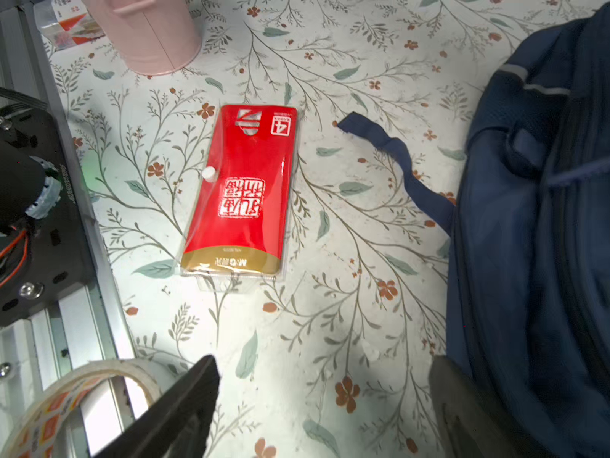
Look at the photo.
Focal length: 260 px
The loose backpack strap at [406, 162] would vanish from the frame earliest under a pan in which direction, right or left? left
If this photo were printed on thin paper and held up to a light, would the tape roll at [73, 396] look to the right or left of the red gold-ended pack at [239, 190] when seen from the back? right
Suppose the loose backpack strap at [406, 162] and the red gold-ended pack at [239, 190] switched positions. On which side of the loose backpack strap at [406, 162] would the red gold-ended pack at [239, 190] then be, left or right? right
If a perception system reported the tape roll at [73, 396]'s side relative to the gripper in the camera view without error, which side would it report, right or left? left
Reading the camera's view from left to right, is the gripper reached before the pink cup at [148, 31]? no
